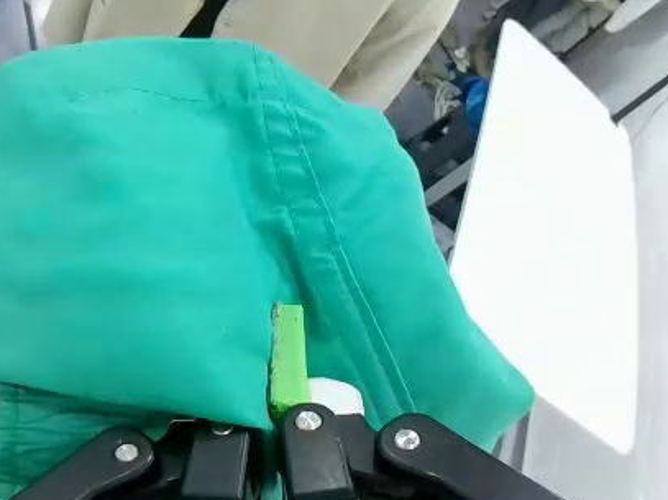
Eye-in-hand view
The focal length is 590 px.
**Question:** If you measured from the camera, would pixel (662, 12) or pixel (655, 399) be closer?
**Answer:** Pixel (655, 399)

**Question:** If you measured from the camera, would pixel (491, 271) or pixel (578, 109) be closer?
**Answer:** Pixel (491, 271)

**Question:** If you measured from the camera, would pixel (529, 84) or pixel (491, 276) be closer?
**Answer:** Pixel (491, 276)

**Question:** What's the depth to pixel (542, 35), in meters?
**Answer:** 3.16 metres

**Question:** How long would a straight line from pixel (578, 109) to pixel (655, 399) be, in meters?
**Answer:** 0.96 metres

